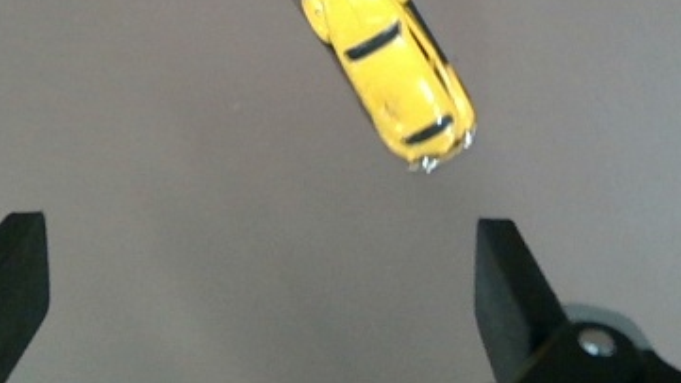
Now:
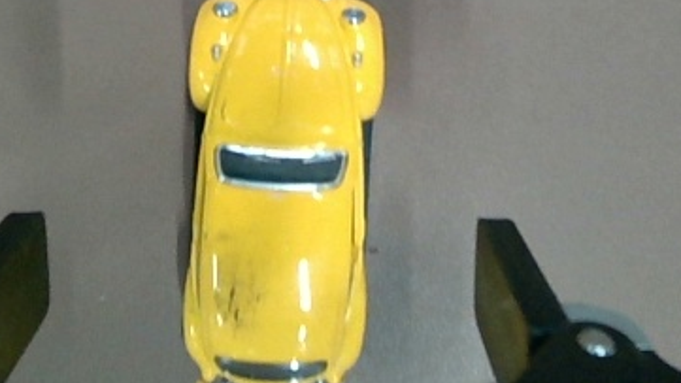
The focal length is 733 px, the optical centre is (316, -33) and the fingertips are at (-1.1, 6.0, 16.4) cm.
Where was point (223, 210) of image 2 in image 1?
[361, 74]
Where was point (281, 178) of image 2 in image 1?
[376, 47]
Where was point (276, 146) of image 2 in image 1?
[366, 35]
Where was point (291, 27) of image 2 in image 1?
out of view
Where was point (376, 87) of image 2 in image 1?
out of view
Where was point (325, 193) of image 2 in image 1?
[399, 41]
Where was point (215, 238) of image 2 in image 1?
[365, 87]
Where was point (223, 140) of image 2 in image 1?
[344, 47]
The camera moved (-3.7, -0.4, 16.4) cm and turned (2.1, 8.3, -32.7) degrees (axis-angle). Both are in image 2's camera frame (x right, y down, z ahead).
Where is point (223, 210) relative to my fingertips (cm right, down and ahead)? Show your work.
In image 1: (361, 74)
Lens distortion: small
Without the rotation = (361, 74) rotated by (-2.1, -8.3, 32.7) degrees = (187, 79)
Parallax in y = 79 - 210 = -131 px
Pixels from centre = 79 - (-33) = 112 px
Depth = (focal length * move down - pixels from centre * move ahead) / parallax = (733 * (-0.4) - 112 * 16.4) / (-131) = (-293.2 - 1836.8) / (-131) = -2130 / (-131) = 16.3 cm
Right of the camera = (x - centre x) * depth / focal length = (223 - 316) * 16.3 / 733 = -2.1 cm
Down from the camera = (y - centre y) * depth / focal length = (210 - (-33)) * 16.3 / 733 = 5.4 cm
Offset = (right, down, depth) - fingertips = (-2.1, 5.4, 16.3) - (-1.1, 6.0, 16.4) = (-1.0, -0.6, -0.1) cm
Is that point where the fingertips would close? yes
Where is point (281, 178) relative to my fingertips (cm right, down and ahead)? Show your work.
In image 1: (376, 47)
Lens distortion: small
Without the rotation = (376, 47) rotated by (-2.1, -8.3, 32.7) degrees = (215, 63)
Parallax in y = 63 - 178 = -115 px
Pixels from centre = 63 - (-33) = 96 px
Depth = (focal length * move down - pixels from centre * move ahead) / parallax = (733 * (-0.4) - 96 * 16.4) / (-115) = (-293.2 - 1574.4) / (-115) = -1867.6 / (-115) = 16.2 cm
Right of the camera = (x - centre x) * depth / focal length = (281 - 316) * 16.2 / 733 = -0.8 cm
Down from the camera = (y - centre y) * depth / focal length = (178 - (-33)) * 16.2 / 733 = 4.7 cm
Offset = (right, down, depth) - fingertips = (-0.8, 4.7, 16.2) - (-1.1, 6.0, 16.4) = (0.3, -1.3, -0.2) cm
Is that point where the fingertips would close? maybe
